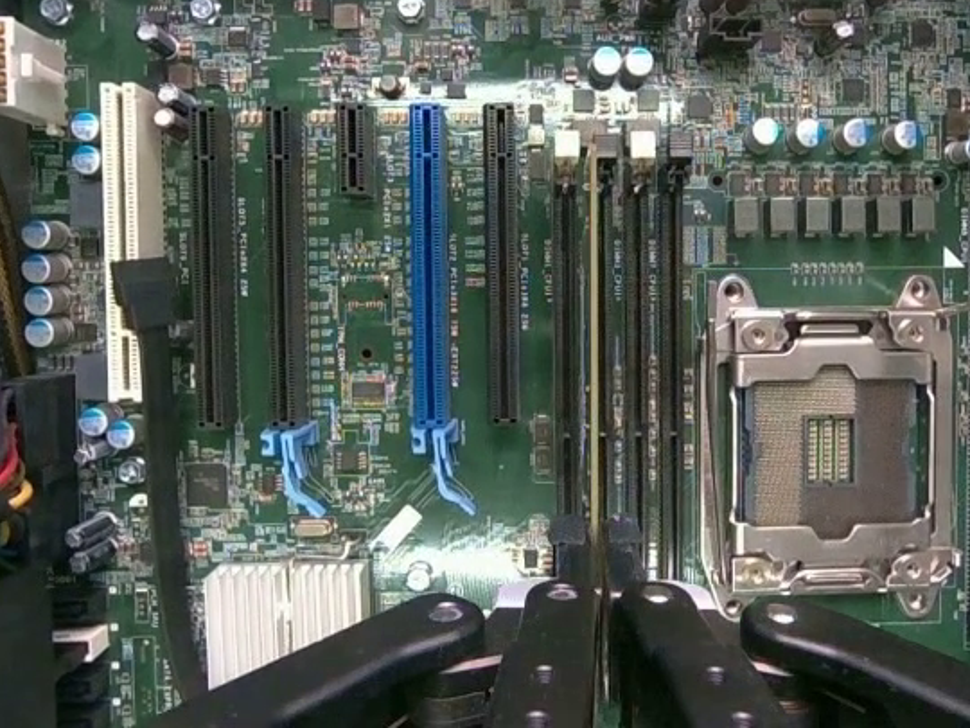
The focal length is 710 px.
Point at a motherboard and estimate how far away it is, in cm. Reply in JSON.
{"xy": [503, 232], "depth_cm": 20.0}
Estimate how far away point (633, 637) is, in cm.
9.6
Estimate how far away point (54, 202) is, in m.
0.20
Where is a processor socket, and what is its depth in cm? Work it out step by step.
Pixel: (827, 403)
Edge pixels: (826, 310), (830, 592)
Span in the image = √((830 - 826)² + (592 - 310)²) = 282 px
Physical span ≈ 8.3 cm
Depth = focal length × physical span / span in the image = 710 × 8.3 / 282 = 20.9 cm
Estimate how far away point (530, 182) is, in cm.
20.5
